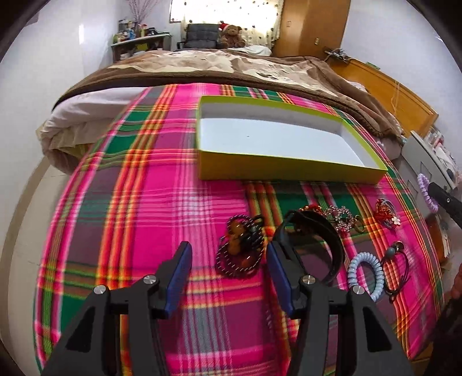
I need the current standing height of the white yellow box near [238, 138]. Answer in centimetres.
3.4
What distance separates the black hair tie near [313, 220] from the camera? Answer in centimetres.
13.1
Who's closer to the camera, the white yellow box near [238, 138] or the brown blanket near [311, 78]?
white yellow box
